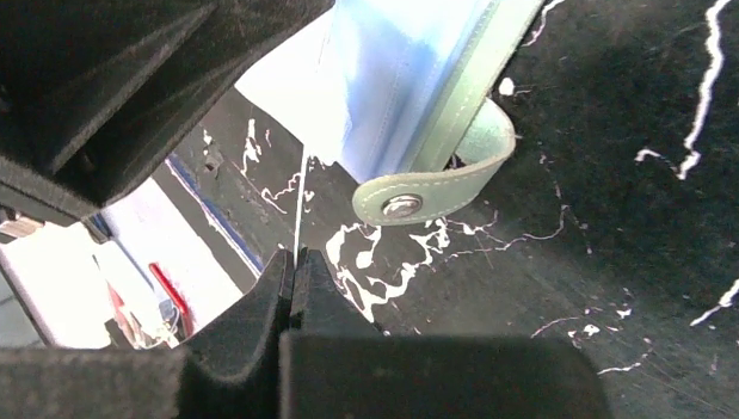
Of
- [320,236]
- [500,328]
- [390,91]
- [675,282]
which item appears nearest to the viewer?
[675,282]

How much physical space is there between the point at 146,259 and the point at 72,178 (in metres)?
0.51

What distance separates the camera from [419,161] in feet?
0.52

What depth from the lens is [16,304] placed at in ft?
6.48

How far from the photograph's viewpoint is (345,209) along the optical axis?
214mm

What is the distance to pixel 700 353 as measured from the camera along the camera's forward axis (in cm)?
13.2

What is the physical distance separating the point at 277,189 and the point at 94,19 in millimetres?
161

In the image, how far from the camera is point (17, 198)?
9.8cm

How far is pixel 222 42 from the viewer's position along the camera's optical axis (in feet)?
0.38

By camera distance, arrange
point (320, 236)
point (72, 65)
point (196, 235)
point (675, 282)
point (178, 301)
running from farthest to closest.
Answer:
point (178, 301), point (196, 235), point (320, 236), point (675, 282), point (72, 65)

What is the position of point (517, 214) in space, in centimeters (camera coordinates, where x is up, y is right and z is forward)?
(-0.1, 4.1, 15.1)

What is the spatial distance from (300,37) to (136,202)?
14.57 inches

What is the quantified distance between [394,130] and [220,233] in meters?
0.21

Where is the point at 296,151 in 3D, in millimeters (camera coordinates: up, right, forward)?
(25, -32, 219)

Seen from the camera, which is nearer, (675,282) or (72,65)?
(72,65)

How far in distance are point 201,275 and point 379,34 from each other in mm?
338

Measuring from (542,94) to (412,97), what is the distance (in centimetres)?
3.5

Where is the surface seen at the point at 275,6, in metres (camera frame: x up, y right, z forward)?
(0.046, -0.022, 0.116)

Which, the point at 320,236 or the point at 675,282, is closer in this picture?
the point at 675,282

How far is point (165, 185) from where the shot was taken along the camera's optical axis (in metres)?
0.38

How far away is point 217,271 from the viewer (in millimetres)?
388

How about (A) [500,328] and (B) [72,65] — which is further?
(A) [500,328]

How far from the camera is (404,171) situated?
16.3cm
